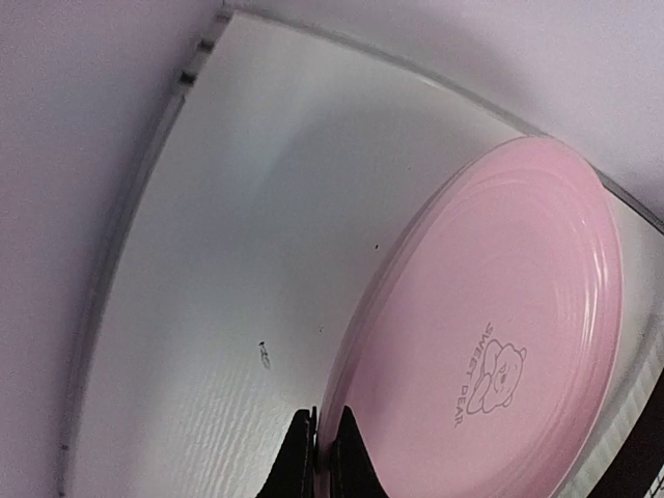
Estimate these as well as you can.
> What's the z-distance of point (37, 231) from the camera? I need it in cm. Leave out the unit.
11.3
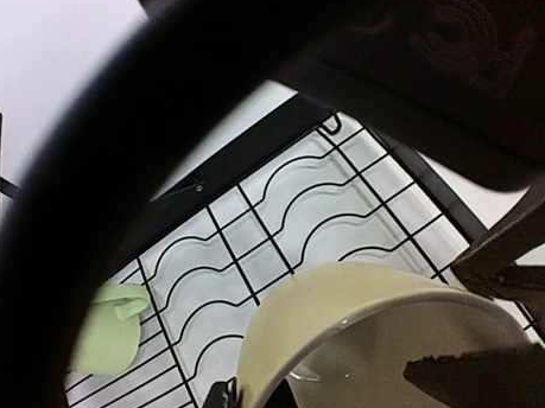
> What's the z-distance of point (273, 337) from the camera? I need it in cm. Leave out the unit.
9.9
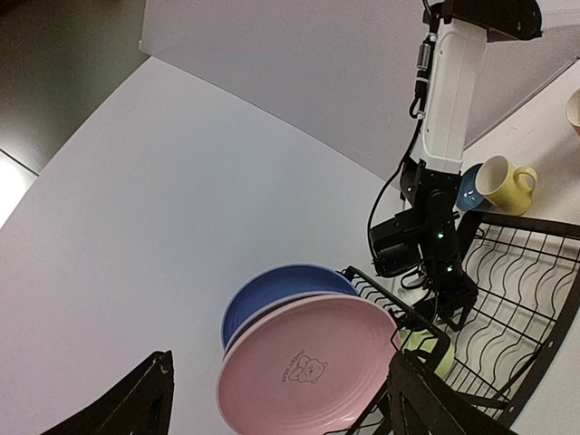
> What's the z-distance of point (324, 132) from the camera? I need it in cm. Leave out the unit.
89.0
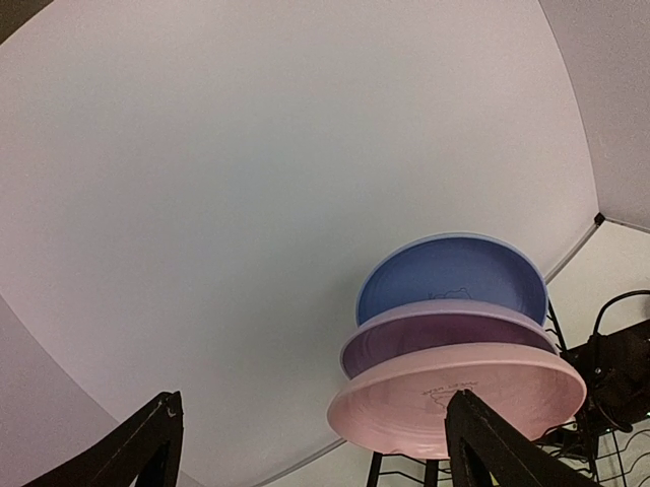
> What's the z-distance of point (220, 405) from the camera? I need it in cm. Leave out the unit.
53.8
